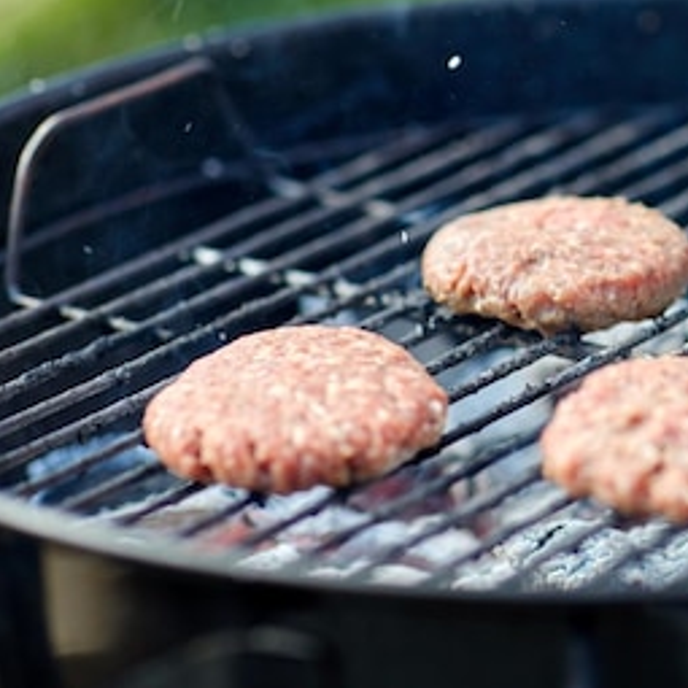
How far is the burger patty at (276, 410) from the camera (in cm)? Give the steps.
Opposite edges: (143, 435), (446, 393)
Physical span ~ 10.0 cm
Span in the image = sqrt((446 - 143)**2 + (435 - 393)**2) = 306 px
Focal length ~ 3510 px
Distance from the camera = focal length * physical span / span in the image = 3510 * 10.0 / 306 = 114.7 cm
